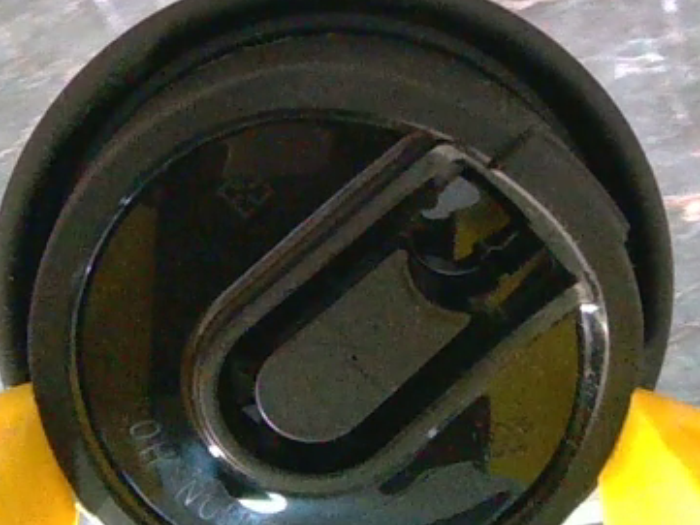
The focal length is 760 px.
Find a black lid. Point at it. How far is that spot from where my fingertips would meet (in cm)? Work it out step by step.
Where the fingertips would meet: at (346, 435), depth ≈ 9.3 cm
Black lid: at (332, 272), depth ≈ 8.3 cm
Ahead = object depth − fingertip depth = 8.3 − 9.3 = -1.0 cm
Right of the fingertips ≈ -0.2 cm
Down from the fingertips ≈ -2.2 cm
Distance = √(ahead² + right² + down²) = √((-1.0)² + (-0.2)² + (-2.2)²) = 2.4 cm
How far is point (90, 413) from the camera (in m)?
0.09
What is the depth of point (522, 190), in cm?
7.9
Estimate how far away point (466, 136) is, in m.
0.08
